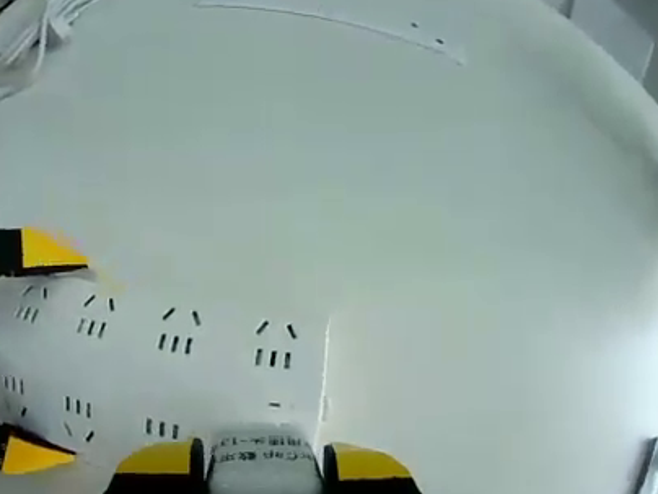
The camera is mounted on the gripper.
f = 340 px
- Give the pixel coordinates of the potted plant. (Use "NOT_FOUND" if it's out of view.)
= NOT_FOUND
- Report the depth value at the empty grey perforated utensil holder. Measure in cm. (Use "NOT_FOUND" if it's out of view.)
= NOT_FOUND
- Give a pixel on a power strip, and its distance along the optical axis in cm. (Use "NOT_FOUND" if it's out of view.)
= (160,356), 13.7 cm
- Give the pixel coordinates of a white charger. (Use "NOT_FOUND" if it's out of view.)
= (263,478)
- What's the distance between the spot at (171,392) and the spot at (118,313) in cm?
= 4.8
